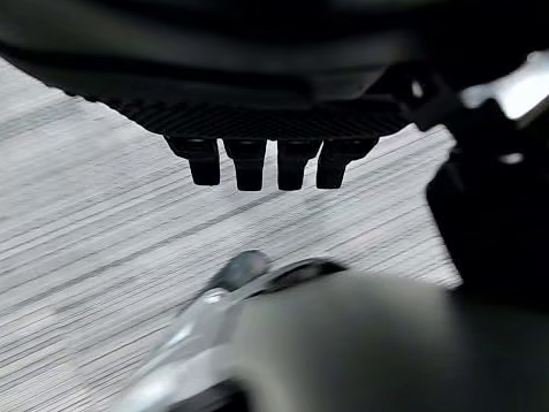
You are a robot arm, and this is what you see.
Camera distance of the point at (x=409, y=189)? 677 mm
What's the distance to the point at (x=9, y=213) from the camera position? 560 mm
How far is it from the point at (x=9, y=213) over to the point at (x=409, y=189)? 691 mm
